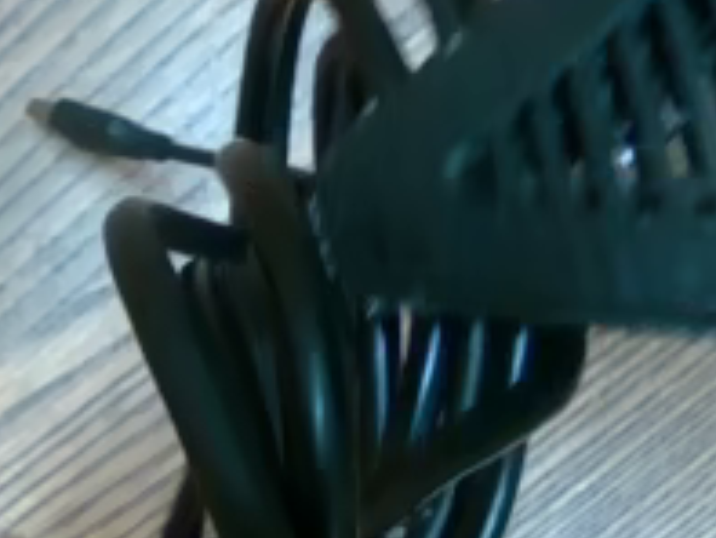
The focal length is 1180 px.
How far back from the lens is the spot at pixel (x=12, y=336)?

11.8 inches

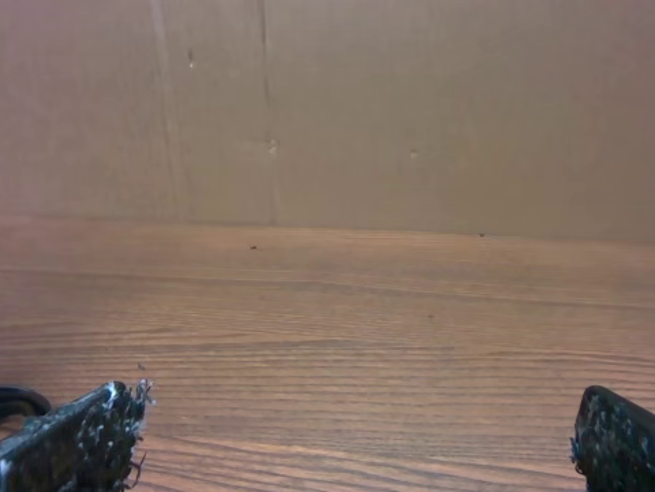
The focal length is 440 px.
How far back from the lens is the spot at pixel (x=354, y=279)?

20.0 inches

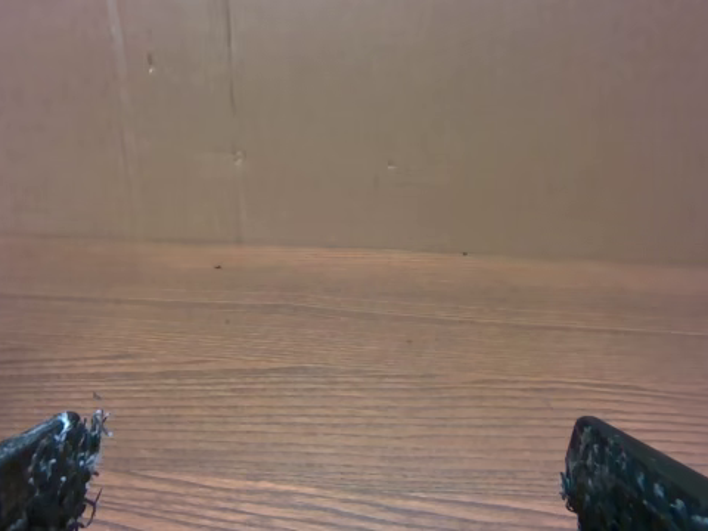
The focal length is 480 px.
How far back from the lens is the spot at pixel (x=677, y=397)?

15.2 inches

